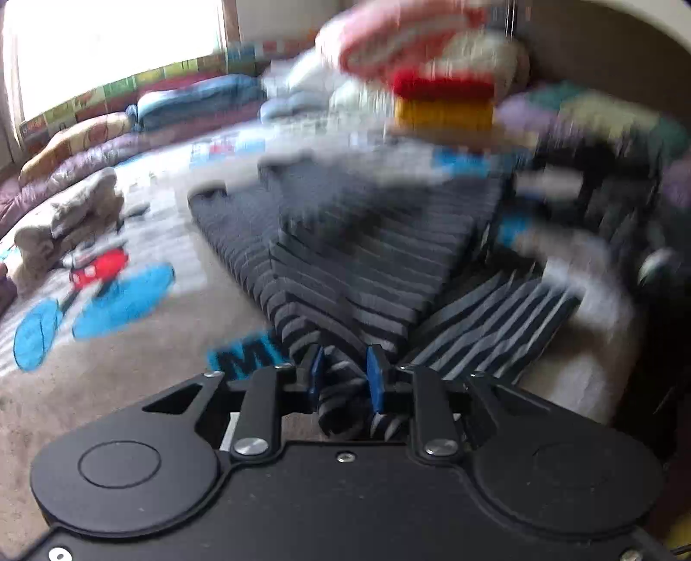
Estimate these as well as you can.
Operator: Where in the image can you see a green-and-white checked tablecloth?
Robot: This image doesn't seem to have a green-and-white checked tablecloth in it.
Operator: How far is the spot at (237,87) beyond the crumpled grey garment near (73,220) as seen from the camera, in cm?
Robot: 76.0 centimetres
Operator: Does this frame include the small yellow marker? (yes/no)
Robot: no
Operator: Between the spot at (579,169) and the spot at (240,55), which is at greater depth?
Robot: the spot at (240,55)
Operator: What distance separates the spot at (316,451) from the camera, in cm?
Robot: 6.0 centimetres
